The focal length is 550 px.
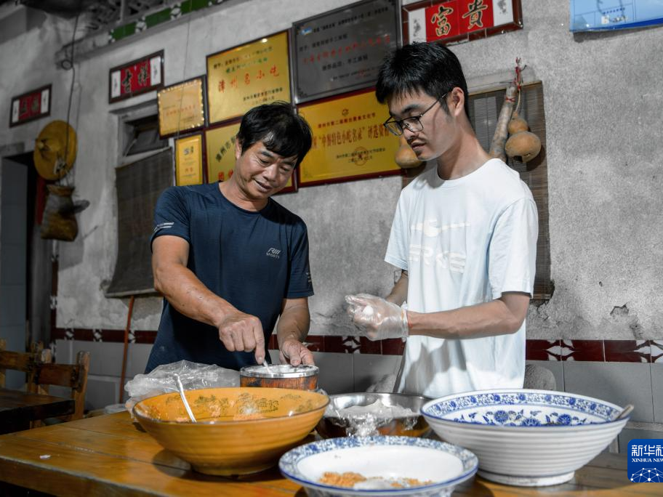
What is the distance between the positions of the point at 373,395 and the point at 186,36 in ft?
11.5

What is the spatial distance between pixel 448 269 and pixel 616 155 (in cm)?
133

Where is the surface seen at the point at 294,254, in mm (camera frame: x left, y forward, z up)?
(152, 2254, -25)

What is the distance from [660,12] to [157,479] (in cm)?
271

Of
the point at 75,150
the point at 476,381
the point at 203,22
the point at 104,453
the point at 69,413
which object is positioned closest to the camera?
the point at 104,453

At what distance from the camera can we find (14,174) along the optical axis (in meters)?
5.38

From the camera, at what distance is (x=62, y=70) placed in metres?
4.91

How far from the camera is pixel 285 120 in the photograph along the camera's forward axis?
202 centimetres

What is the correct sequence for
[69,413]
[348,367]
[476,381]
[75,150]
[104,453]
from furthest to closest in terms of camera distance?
[75,150], [348,367], [69,413], [476,381], [104,453]

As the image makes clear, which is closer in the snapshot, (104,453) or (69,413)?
(104,453)

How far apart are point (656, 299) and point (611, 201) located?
477 millimetres

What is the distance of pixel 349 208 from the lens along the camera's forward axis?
3313mm

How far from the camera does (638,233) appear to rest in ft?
8.13

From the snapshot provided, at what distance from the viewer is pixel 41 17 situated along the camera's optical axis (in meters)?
5.10

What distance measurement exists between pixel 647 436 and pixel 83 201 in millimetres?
4342

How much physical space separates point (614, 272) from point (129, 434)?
2.16 meters

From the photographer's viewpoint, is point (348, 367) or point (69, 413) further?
point (348, 367)

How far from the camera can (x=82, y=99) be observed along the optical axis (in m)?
4.74

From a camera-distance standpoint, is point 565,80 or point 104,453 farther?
point 565,80

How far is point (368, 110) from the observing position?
126 inches

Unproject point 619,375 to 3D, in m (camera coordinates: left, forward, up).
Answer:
(-1.29, 2.48, -0.57)

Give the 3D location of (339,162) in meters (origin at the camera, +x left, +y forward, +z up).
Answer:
(-0.05, 3.33, 0.53)

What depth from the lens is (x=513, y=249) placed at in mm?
1515
